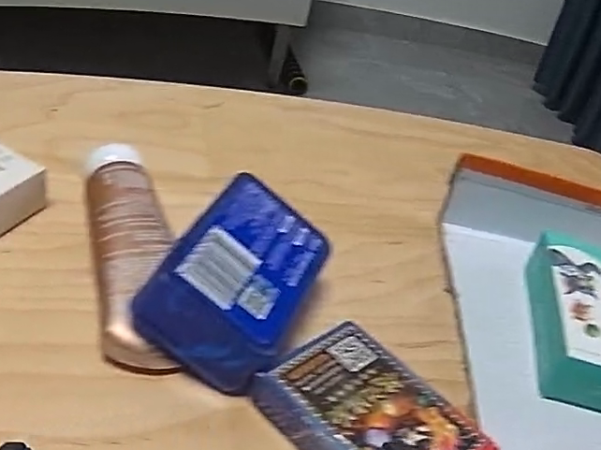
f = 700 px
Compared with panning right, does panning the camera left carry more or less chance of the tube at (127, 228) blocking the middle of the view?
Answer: more
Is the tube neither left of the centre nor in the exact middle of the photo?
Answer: no
